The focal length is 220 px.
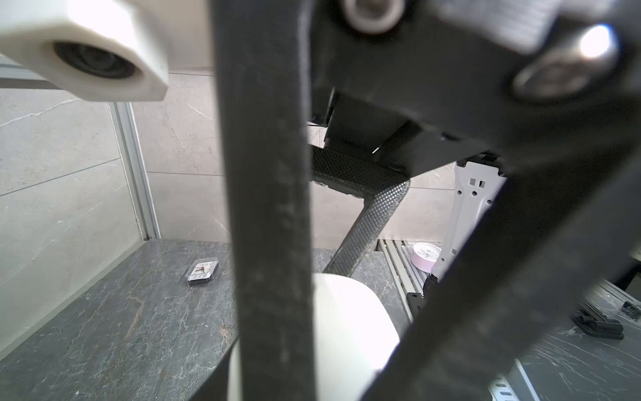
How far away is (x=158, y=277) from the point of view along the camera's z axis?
54.2cm

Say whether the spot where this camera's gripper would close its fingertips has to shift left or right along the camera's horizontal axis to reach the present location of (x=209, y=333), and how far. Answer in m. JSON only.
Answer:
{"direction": "left", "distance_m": 0.208}

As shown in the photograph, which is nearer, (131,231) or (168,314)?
(168,314)

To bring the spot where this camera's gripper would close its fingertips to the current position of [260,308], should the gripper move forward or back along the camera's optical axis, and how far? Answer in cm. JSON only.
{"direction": "back", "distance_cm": 5.9}

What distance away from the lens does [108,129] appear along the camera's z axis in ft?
1.873

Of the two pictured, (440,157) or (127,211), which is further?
(127,211)

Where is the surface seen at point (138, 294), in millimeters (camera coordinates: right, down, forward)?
(-402, 216, 494)

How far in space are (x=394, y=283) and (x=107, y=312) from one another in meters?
0.627

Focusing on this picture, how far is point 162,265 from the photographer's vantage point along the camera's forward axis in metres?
0.579

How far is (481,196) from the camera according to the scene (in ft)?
0.920

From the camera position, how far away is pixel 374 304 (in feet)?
0.275

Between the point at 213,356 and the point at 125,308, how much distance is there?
0.233m

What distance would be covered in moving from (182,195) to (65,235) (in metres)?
0.254

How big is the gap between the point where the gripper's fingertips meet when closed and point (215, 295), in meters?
0.501

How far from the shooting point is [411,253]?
67.6 cm

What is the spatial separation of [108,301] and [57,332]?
75mm

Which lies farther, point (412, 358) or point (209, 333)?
point (209, 333)

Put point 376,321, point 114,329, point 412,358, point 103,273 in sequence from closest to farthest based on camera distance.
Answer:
point 412,358 < point 376,321 < point 114,329 < point 103,273

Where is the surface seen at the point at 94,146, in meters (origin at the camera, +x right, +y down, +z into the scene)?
(-0.544, -0.096, 0.540)

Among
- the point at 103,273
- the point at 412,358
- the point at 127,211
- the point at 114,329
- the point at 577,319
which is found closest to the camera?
the point at 412,358

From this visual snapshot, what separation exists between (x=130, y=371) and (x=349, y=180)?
49.1 cm

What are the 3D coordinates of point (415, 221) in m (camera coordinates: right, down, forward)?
(0.301, 0.093, 0.711)

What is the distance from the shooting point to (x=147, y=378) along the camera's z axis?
0.353 m

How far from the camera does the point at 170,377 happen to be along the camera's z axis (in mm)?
355

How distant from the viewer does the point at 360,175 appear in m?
0.111

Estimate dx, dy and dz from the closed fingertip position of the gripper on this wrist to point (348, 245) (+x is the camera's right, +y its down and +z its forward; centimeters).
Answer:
(1.4, -2.7, 1.1)

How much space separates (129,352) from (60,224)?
30.8 centimetres
